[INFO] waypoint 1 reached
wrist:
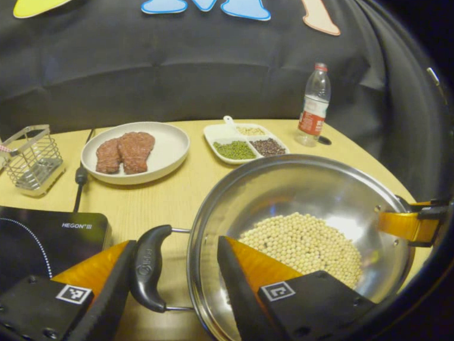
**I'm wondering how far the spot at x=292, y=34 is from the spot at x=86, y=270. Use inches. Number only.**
26.4

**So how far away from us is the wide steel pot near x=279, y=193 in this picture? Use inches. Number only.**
9.3

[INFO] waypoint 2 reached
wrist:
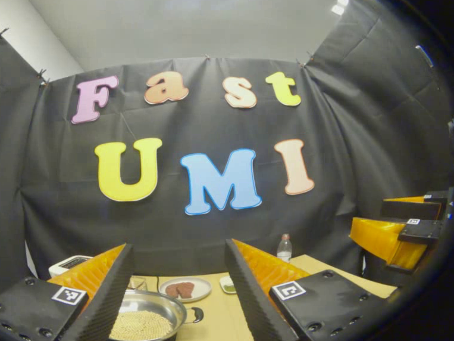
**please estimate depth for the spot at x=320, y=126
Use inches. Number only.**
41.0

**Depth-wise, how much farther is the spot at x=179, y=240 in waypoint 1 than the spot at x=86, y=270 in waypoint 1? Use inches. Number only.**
5.5

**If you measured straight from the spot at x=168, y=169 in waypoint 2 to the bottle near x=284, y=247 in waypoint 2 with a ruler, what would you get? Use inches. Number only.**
26.2

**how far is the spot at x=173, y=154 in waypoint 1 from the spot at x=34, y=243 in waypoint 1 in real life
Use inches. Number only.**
11.6

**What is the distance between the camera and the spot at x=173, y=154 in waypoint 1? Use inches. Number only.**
14.0

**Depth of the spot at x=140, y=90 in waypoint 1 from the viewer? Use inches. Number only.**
16.2

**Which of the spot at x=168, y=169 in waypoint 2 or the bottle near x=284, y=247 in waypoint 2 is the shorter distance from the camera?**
bottle near x=284, y=247 in waypoint 2

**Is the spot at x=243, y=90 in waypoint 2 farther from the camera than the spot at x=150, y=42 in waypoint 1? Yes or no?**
yes

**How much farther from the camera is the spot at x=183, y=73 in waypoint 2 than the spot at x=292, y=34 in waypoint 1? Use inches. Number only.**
24.3

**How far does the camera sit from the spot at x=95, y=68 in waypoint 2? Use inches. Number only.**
71.2

